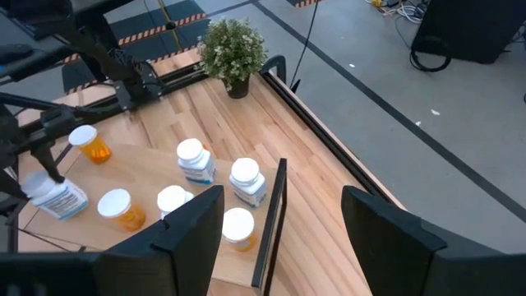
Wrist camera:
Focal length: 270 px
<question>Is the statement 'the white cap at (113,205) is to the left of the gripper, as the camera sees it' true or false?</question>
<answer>True</answer>
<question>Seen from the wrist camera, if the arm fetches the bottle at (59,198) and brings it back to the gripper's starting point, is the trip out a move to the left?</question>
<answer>Yes</answer>
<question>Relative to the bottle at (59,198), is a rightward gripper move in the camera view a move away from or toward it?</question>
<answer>Away from</answer>
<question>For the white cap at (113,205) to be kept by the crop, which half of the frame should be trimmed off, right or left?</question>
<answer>Right</answer>
